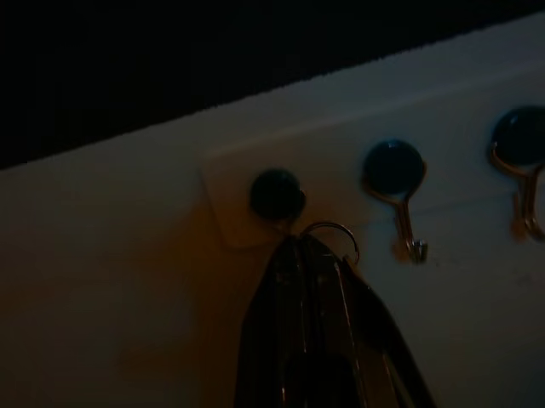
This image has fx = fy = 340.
What is the depth value of the endmost hook knob located at column 277, row 192? Answer in a sentence. -> It's about 13.6 cm away.
How far do you reckon the surface at column 209, row 85 is from the endmost hook knob located at column 277, row 192? Tell me briefly. -> Straight line: 5.4 cm.
The surface at column 463, row 47 is how far from the camera? Tell me briefly. -> 12.7 cm.
Tell me the distance between the camera and the surface at column 186, row 189. Tell me briefly. -> Looks like 14.3 cm.
Along the viewing direction, how far away is the surface at column 409, row 64? Tell me briefly. -> 13.1 cm.
Where along the depth axis is the surface at column 193, row 170, counting from the camera? Tell me briefly. -> Approximately 14.3 cm.
